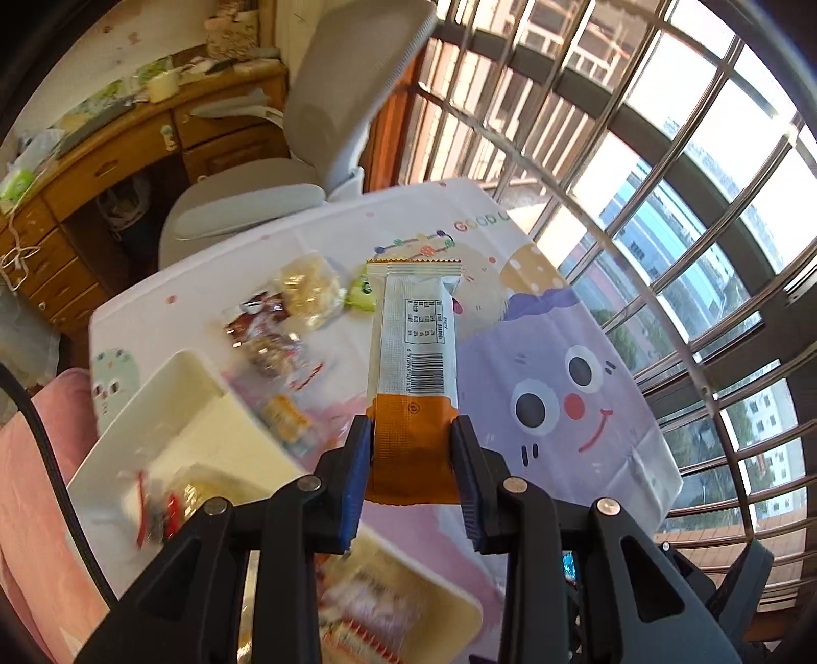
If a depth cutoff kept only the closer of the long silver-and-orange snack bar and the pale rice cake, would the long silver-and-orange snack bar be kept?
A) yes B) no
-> A
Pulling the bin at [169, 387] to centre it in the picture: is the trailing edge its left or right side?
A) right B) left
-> B
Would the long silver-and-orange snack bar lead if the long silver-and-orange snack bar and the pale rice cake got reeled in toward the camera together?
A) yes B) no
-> A
